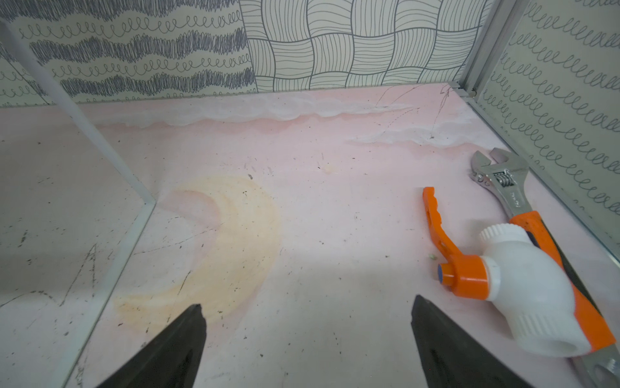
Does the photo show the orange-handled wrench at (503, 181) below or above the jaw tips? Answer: above
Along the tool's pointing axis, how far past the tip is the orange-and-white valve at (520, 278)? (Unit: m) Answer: about 0.037 m
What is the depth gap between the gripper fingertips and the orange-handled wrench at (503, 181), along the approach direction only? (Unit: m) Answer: about 0.138 m
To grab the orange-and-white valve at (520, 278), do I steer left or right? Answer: right
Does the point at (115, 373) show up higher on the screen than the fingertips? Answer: no
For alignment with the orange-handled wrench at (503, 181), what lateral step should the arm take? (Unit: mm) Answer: 195 mm to the right
